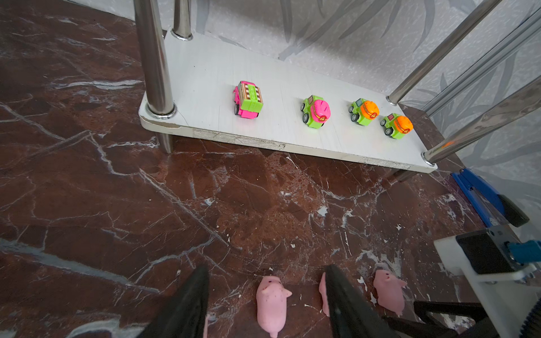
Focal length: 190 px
Were the photo printed and hung upside down on a wall, which of the pink-and-green car at 248,101 or the pig at 271,295 would be seen nearer the ceiling? Answer in JSON. Answer: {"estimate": "the pig"}
With y growing downward, would a filter keeping objects whose y is greater than the y of the pink-and-green car at 248,101 keep the pig at 271,295? Answer in JSON. Answer: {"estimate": "yes"}
